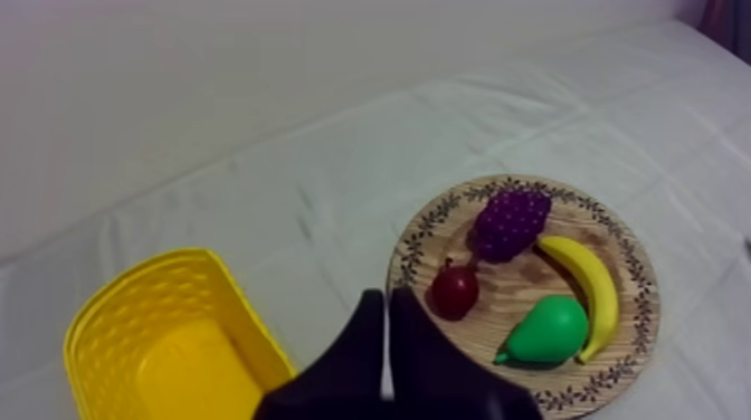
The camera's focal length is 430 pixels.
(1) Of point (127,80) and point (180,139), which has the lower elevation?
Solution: Point (180,139)
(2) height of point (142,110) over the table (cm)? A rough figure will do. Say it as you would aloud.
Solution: Thirteen centimetres
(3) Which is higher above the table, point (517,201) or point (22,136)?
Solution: Point (22,136)
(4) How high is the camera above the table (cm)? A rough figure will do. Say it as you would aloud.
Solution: Forty-three centimetres
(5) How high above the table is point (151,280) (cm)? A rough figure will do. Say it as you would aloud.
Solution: Nine centimetres
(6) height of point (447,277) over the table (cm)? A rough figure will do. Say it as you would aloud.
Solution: Four centimetres
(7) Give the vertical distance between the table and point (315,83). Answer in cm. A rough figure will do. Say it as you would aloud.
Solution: Six centimetres
